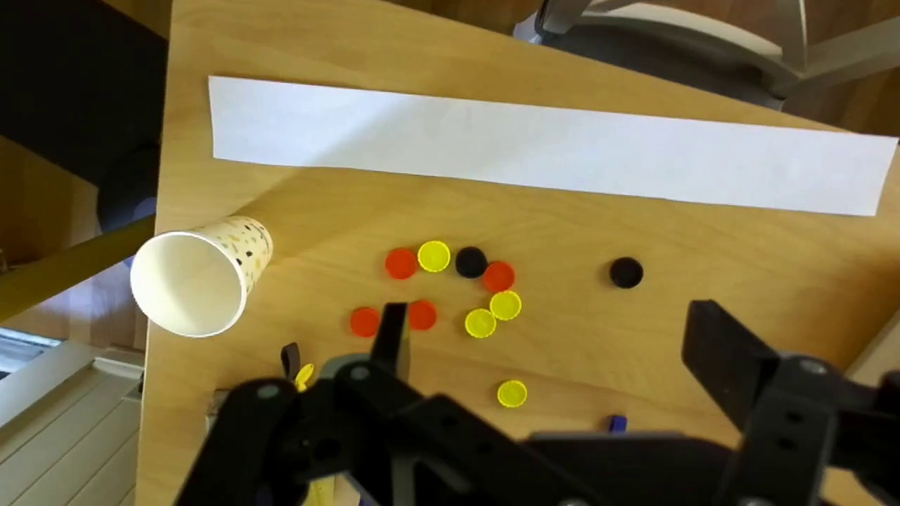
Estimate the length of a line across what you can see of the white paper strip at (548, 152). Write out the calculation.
True size ~ 7.2 cm
Endpoints: (545, 187), (552, 108)
Size in the image = sqrt((552 - 545)**2 + (187 - 108)**2) = 79 px
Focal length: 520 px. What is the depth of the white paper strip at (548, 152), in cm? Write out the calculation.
Depth = focal length * true size / size in the image = 520 * 7.2 / 79 = 47.4 cm
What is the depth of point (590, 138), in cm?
47.5
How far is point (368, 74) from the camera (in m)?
0.460
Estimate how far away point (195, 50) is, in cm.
45.4
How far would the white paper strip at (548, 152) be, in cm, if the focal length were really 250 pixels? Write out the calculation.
Depth = focal length * true size / size in the image = 250 * 7.2 / 79 = 22.8 cm
